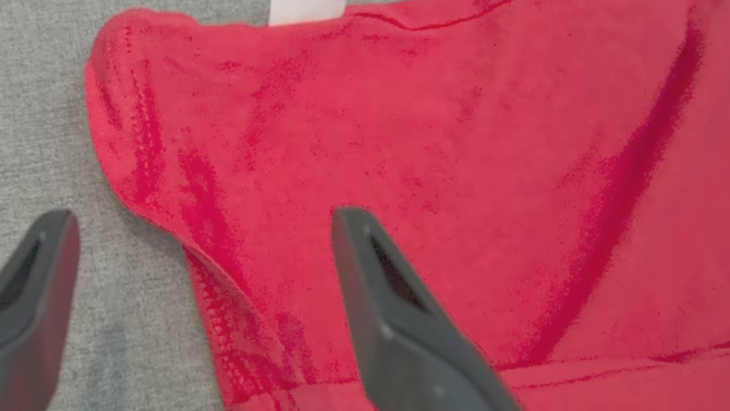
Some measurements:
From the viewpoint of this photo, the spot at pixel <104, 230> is 16.6 centimeters away.
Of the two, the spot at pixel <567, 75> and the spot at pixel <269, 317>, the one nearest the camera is the spot at pixel <269, 317>.
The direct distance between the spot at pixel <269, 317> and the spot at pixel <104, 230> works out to 5.1 centimeters.
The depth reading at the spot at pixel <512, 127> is 20.7 centimeters.
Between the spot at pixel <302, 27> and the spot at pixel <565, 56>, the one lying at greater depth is the spot at pixel <565, 56>.
